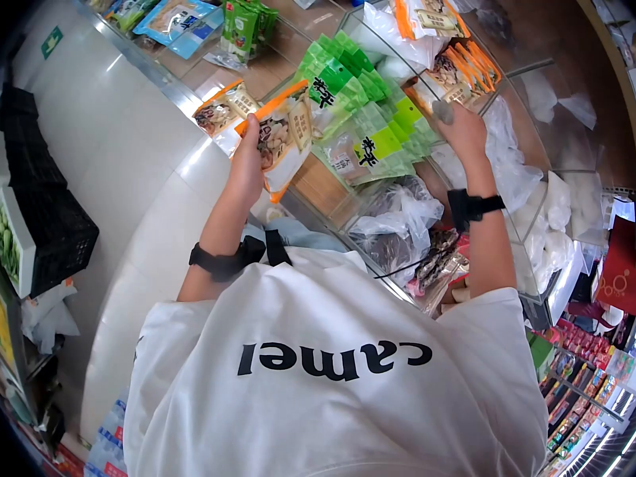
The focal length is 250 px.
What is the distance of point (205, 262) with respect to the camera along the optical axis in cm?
27.8

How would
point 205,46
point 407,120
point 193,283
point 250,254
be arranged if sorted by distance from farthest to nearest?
point 205,46
point 407,120
point 250,254
point 193,283

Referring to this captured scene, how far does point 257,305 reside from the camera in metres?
0.235

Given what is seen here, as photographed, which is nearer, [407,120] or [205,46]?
[407,120]

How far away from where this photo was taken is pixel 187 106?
50.0 centimetres

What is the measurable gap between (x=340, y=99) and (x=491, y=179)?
0.307 metres

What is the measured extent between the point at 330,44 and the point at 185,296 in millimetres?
466

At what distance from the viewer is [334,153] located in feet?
1.830

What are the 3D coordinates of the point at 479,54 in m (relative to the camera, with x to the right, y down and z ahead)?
(0.357, -0.419, 0.341)

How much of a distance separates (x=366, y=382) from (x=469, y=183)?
0.300 metres

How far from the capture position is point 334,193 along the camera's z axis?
631mm

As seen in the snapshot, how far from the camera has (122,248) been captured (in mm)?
1012

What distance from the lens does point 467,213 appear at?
319 mm

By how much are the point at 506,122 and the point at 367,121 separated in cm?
40.8

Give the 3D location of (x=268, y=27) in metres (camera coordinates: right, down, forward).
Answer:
(-0.130, -0.507, 0.418)

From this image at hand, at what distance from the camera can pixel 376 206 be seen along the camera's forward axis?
543 mm

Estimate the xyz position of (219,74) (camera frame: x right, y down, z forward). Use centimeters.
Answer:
(-27.2, -43.8, 51.2)

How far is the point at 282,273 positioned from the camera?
29.3 centimetres

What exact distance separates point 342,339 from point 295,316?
0.052 metres

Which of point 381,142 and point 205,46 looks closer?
point 381,142

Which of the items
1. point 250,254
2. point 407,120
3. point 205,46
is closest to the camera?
point 250,254

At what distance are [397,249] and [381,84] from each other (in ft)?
1.197
